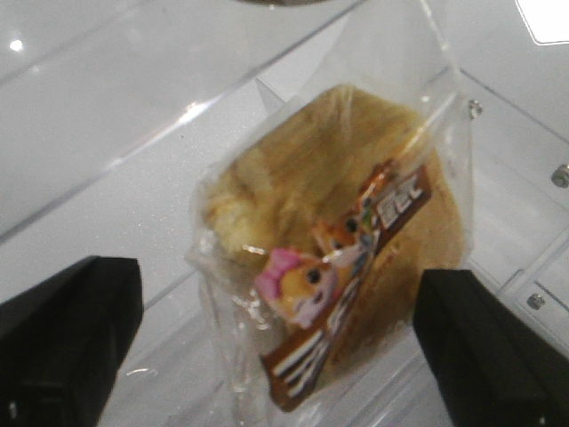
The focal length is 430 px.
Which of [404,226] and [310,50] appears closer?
[404,226]

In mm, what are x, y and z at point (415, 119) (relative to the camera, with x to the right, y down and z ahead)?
(45, -26, 152)

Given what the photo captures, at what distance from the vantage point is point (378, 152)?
0.434 ft

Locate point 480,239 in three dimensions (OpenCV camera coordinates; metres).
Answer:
(0.126, 0.030, 0.283)

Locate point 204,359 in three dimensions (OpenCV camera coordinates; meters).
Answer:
(-0.047, 0.096, 0.254)

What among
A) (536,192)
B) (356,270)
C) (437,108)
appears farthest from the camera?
(437,108)

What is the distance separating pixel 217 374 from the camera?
0.249 m

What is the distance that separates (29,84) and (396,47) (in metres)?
0.307

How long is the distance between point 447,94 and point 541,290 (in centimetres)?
15.0

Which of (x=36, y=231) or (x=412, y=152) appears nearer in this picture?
(x=412, y=152)

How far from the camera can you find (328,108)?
0.172 m

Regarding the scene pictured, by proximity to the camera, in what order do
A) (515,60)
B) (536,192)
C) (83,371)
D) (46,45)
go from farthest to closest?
(46,45) > (515,60) > (536,192) > (83,371)

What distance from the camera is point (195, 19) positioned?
394 millimetres

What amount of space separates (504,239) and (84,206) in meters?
0.286

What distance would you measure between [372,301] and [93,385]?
64 millimetres

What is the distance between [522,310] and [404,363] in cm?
7.8

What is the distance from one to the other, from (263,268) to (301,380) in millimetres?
27

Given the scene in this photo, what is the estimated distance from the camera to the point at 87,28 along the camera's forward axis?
0.398 meters

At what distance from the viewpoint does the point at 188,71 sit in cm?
36.5

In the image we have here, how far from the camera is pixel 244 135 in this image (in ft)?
1.076

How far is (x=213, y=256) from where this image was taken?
0.351ft

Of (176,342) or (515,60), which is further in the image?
(515,60)

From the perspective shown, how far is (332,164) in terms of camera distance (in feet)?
0.426
